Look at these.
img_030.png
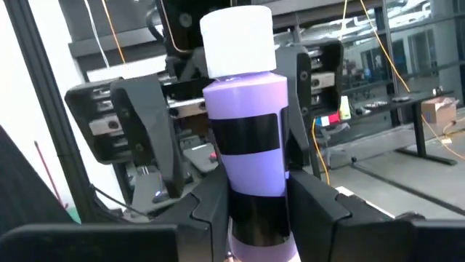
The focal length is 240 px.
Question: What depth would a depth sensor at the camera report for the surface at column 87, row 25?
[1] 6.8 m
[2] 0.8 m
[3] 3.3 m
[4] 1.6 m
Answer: 3

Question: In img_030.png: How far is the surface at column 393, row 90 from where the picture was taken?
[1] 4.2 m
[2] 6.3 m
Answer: 1

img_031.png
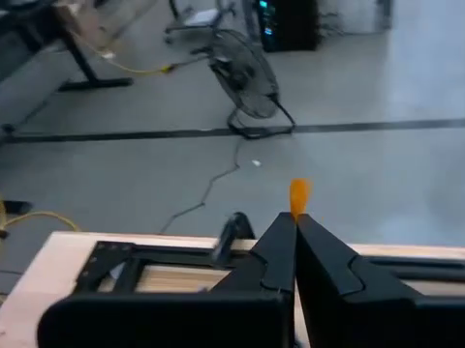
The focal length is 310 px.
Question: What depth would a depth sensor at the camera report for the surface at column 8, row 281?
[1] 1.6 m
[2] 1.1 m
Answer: 1

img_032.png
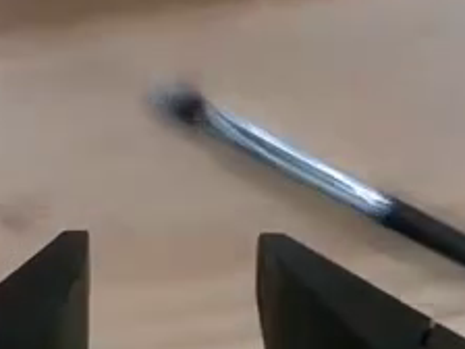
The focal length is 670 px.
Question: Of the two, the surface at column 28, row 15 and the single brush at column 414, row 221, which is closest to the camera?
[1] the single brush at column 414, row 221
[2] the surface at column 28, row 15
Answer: 2

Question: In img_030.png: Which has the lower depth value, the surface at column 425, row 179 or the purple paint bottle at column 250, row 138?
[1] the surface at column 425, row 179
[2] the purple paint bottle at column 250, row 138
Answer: 2

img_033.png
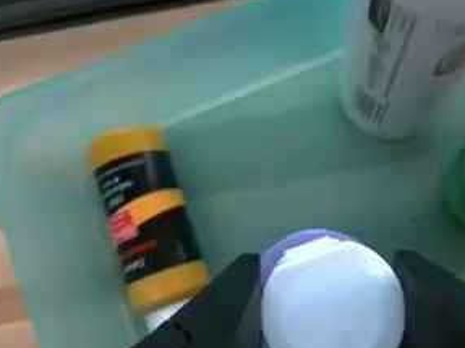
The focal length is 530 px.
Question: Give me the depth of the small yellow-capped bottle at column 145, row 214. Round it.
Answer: 0.2 m

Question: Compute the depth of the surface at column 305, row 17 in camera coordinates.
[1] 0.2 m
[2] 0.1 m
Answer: 1

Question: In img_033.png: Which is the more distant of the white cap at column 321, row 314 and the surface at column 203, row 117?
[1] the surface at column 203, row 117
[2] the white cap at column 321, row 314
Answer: 1

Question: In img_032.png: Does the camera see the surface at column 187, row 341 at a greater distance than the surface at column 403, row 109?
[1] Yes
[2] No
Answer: 1

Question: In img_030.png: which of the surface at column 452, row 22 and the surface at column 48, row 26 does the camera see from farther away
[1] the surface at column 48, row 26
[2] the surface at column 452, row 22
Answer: 2

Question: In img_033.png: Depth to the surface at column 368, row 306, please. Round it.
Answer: 0.1 m

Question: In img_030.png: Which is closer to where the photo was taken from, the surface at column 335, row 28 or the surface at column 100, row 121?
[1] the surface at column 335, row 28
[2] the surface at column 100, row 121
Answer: 2

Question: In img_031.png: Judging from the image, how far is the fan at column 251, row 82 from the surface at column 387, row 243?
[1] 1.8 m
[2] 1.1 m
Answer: 2

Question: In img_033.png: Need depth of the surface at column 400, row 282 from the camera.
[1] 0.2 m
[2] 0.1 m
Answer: 2

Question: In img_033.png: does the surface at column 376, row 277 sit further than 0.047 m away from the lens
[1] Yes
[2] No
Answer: 1

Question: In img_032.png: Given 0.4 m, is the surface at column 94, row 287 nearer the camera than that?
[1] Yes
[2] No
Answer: 1

